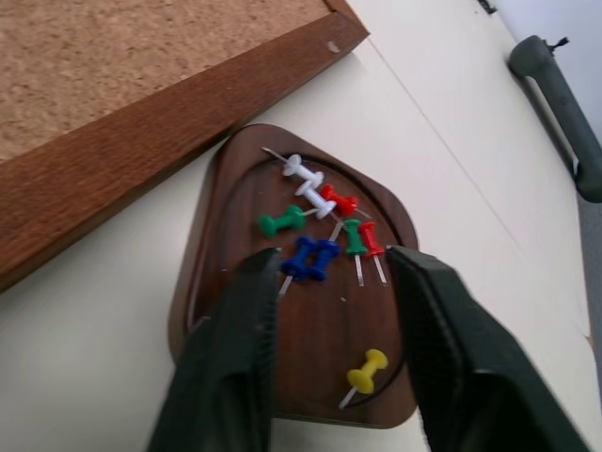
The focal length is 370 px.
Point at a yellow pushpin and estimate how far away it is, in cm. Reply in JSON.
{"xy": [358, 377], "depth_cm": 11.7}
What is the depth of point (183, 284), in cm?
10.2
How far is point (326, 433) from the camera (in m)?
0.12
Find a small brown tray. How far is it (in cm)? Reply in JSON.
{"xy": [333, 319], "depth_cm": 13.1}
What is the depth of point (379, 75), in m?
0.23
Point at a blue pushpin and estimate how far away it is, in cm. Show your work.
Position in the image: (293, 267)
Edge pixels: (286, 290), (305, 237)
Span in pixels = √((305 − 286)² + (290 − 237)²) = 56 px
Real span ≈ 2.0 cm
Distance = focal length × real span / span in pixels = 370 × 2.0 / 56 = 13.2 cm
